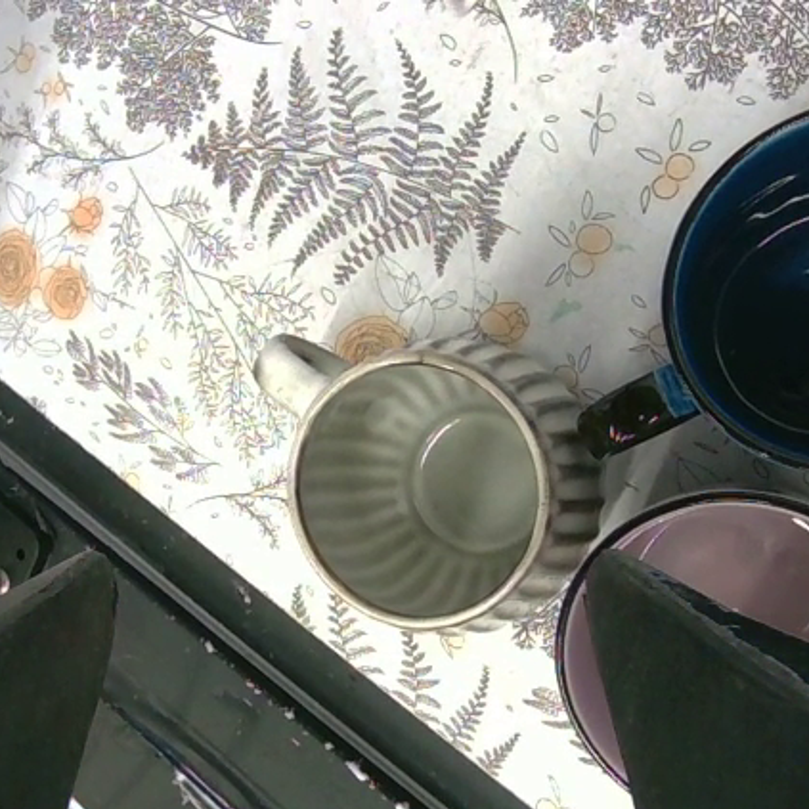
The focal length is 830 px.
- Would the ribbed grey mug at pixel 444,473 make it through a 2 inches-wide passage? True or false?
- false
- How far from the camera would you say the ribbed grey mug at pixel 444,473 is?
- Approximately 32.7 centimetres.
